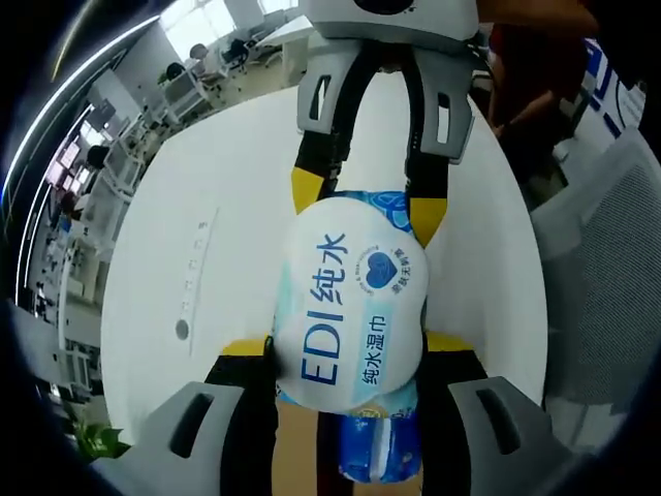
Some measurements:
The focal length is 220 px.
Farther one, the point at [399, 124] or the point at [231, 282]? The point at [399, 124].
Which has the lower depth value, the point at [235, 69] or the point at [374, 174]? The point at [374, 174].
Depth check: which is nearer the camera, the point at [315, 111] or the point at [209, 332]? The point at [315, 111].
Need depth of the point at [363, 279] from the camera. Give it in centimeters. Approximately 9.7 cm.
what's the real distance the point at [315, 111] to the point at [399, 124]
Give it in centimeters. Approximately 34.1 cm.
Estimate the true distance between the point at [235, 69] and the point at [374, 174]. Give it in centimeters. Approximately 430.3 cm.
